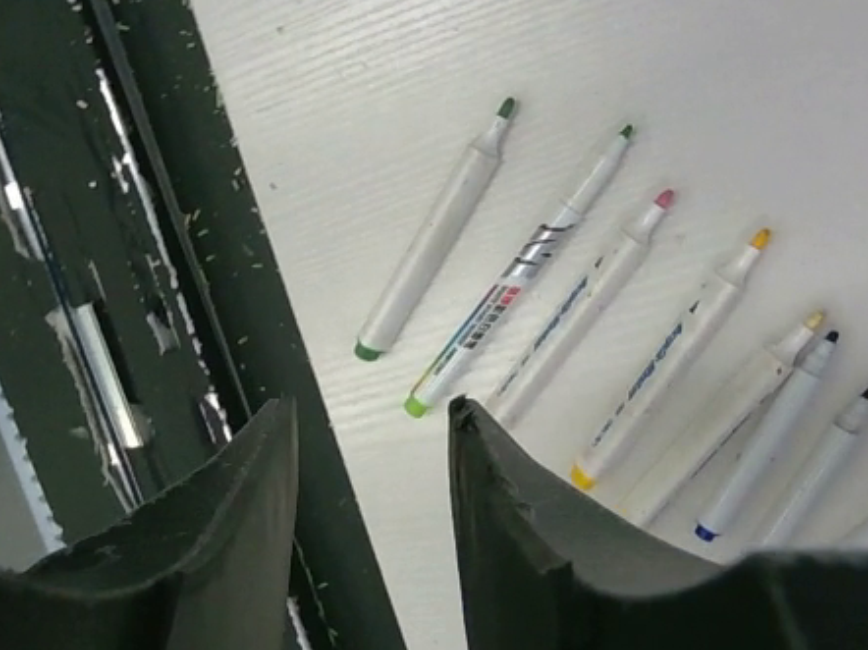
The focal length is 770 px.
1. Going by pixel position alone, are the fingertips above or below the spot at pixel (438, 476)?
above
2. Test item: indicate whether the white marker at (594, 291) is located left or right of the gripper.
right
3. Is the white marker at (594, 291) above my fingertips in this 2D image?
yes
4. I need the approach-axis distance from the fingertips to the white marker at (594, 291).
9.4 centimetres
